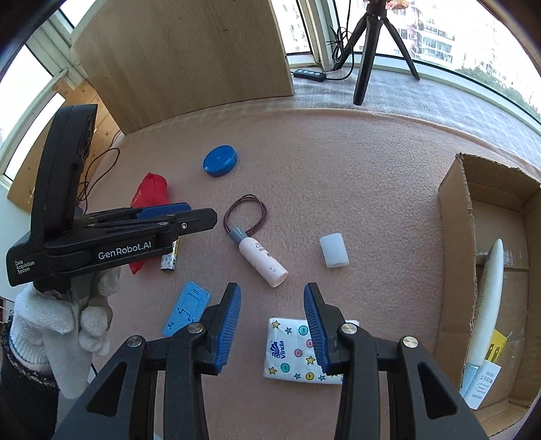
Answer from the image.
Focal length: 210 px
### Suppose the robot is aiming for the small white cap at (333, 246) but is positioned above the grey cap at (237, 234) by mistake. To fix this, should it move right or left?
right

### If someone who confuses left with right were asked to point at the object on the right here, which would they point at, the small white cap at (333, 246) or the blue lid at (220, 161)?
the blue lid

